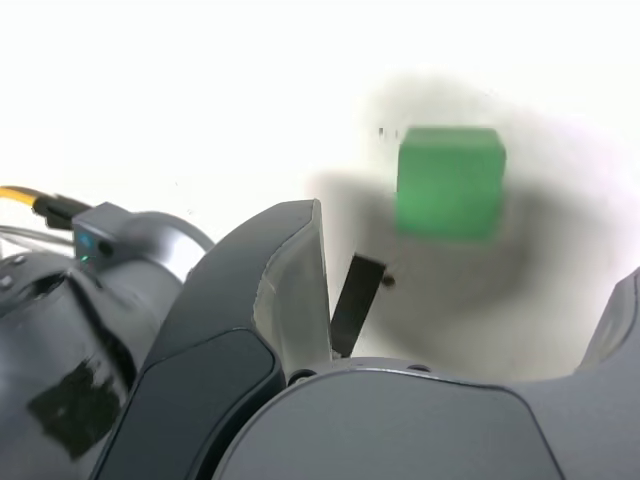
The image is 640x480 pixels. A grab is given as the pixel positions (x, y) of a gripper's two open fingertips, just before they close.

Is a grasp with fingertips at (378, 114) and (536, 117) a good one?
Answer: No

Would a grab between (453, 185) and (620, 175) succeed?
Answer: No

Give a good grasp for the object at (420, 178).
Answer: [[377, 182], [524, 187]]

